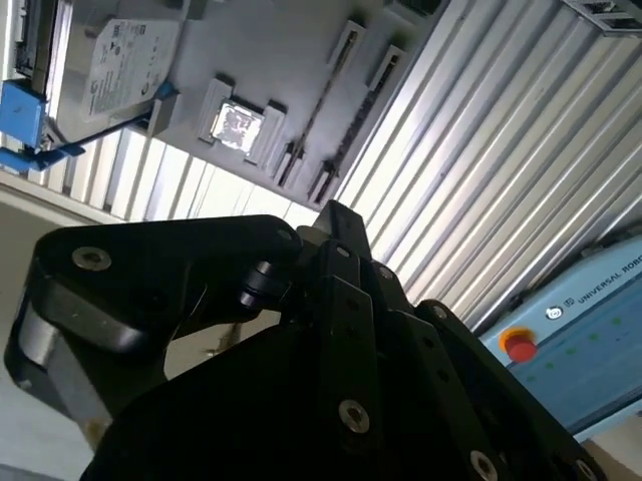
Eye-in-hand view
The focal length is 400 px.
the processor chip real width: 3.5cm
